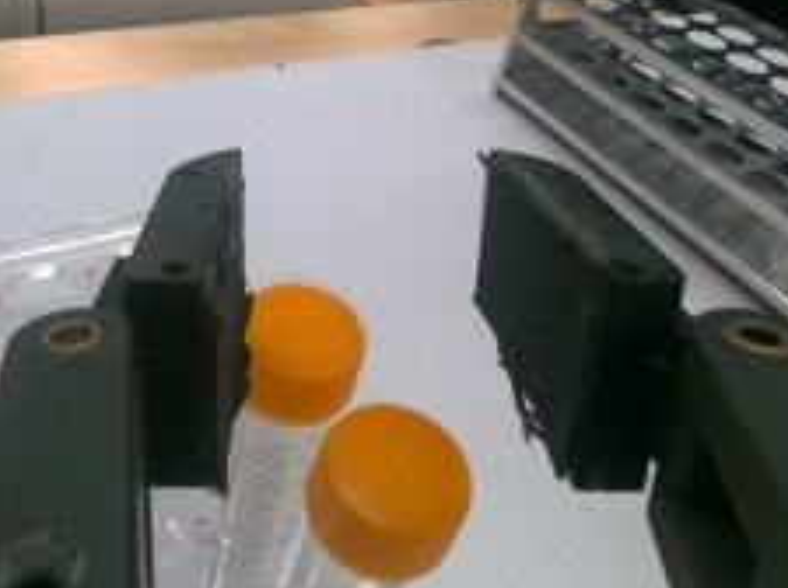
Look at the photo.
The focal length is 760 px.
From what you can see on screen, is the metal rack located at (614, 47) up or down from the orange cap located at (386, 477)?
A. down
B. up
B. up
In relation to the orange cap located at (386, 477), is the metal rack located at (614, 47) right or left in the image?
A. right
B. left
A. right
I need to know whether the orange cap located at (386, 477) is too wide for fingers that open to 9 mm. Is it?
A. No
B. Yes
B. Yes
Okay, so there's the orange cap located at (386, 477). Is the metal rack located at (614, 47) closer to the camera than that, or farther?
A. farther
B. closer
A. farther
